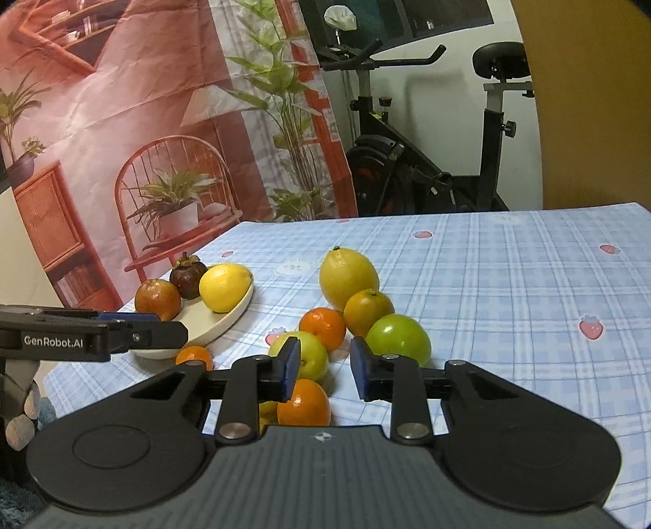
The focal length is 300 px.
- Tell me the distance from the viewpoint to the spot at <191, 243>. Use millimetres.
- 983mm.
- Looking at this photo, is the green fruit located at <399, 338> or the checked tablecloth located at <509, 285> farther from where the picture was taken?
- The checked tablecloth.
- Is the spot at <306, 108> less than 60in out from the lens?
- Yes.
